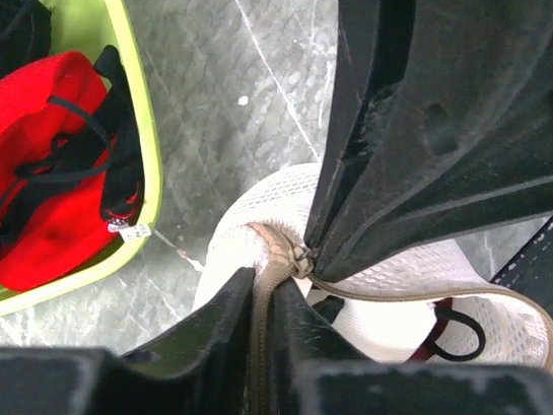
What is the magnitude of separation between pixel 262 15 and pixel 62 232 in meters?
0.207

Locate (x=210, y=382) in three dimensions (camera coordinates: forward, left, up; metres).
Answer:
(0.060, 0.009, -0.024)

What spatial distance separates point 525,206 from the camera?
0.369ft

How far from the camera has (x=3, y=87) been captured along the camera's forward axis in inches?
9.13

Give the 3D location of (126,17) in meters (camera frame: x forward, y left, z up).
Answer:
(0.244, 0.082, 0.104)

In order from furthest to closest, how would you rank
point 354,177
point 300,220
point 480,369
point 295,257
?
1. point 300,220
2. point 295,257
3. point 354,177
4. point 480,369

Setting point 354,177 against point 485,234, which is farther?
point 485,234

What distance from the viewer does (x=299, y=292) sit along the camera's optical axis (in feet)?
0.377

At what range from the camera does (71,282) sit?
0.837ft

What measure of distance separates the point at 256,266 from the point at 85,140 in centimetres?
20.8

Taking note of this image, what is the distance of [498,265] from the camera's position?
315 mm

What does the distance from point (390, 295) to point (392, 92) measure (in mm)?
75

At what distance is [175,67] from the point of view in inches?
12.70

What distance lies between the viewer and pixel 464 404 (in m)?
0.031

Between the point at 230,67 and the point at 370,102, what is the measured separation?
0.807ft

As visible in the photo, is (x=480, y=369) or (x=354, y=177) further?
(x=354, y=177)

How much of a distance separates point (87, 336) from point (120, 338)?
27mm

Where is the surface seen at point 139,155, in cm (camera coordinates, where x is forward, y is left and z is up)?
(25.8, 8.0, 3.0)

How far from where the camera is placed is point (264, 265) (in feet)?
0.440

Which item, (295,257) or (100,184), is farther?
(100,184)

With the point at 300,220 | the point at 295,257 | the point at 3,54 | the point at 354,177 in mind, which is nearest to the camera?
the point at 354,177

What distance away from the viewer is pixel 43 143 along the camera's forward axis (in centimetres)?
29.9

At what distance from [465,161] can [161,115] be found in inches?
10.50
